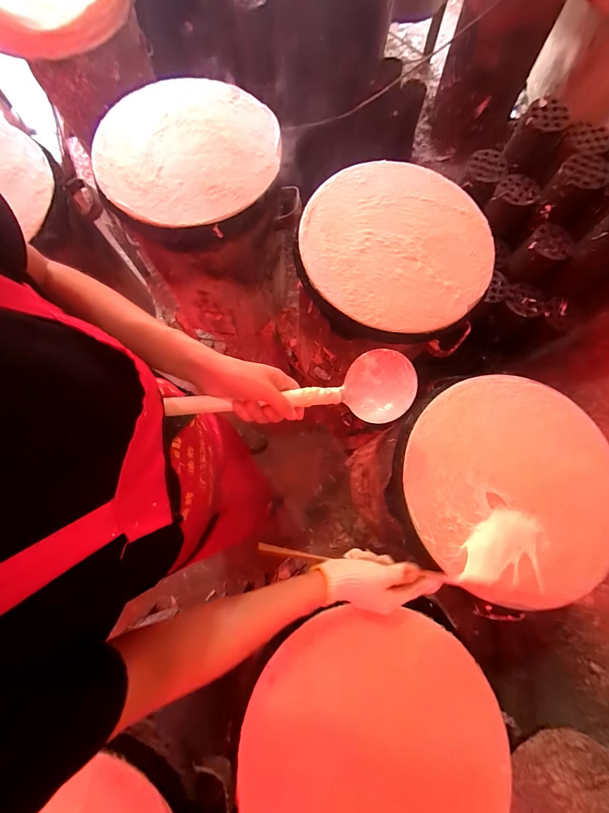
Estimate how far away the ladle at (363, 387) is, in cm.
39.2
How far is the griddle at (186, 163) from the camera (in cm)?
65.1
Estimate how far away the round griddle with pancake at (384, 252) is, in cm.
62.3
